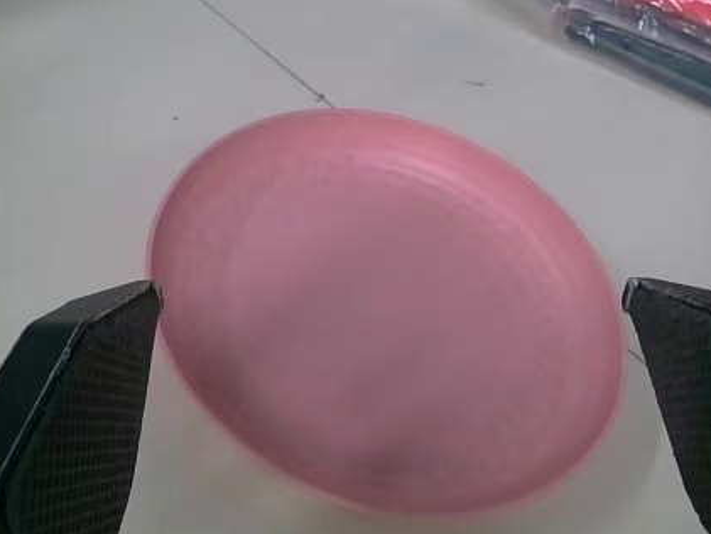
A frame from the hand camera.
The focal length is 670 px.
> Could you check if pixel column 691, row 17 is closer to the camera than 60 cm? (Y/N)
Y
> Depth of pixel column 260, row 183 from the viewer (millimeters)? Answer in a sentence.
Pixel column 260, row 183 sits 310 mm from the camera.
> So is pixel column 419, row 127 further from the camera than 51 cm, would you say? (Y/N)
N
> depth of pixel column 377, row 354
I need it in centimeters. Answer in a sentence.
In this image, the depth of pixel column 377, row 354 is roughly 27 cm.
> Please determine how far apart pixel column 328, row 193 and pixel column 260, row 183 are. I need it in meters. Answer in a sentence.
The vector from pixel column 328, row 193 to pixel column 260, row 183 has a length of 0.03 m.
